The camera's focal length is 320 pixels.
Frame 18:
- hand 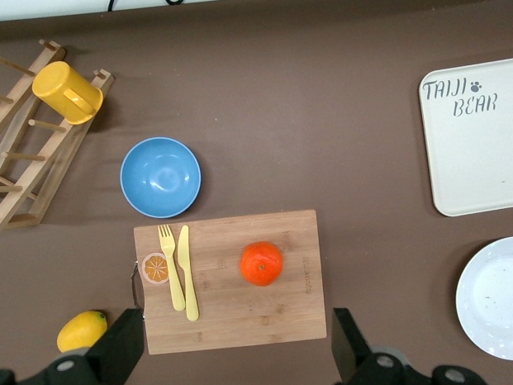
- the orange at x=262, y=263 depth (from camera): 51.9 cm
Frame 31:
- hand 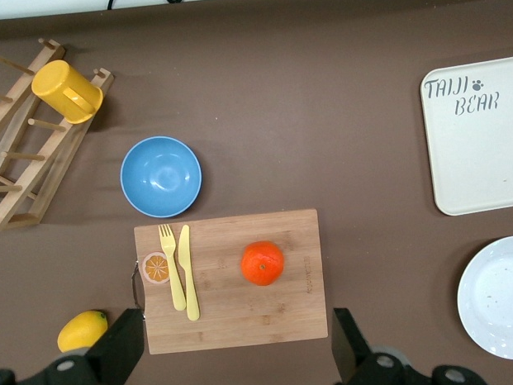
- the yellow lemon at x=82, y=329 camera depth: 54.8 cm
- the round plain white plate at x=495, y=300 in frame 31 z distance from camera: 58.6 cm
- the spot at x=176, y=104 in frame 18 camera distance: 58.5 cm
